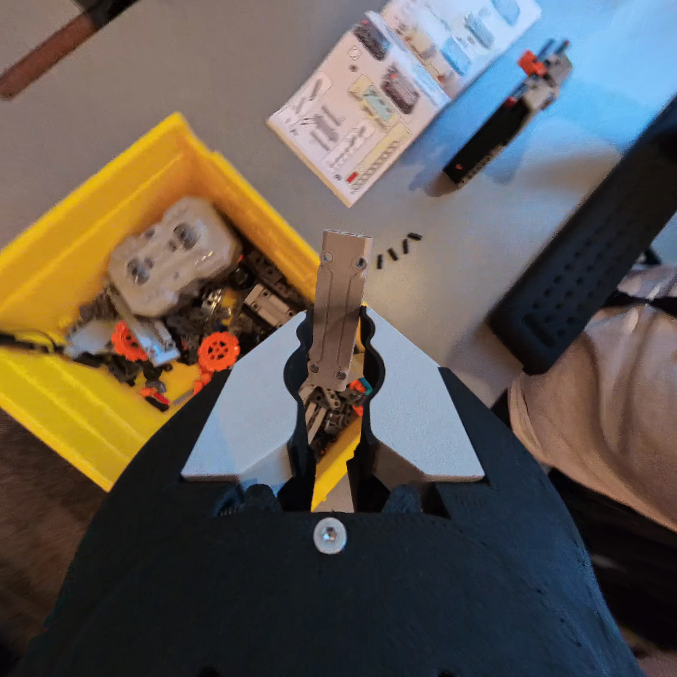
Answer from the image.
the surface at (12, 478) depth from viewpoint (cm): 88
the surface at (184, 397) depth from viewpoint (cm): 29
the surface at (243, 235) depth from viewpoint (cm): 28
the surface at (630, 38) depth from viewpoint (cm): 39
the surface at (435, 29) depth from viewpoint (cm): 33
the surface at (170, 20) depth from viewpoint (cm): 29
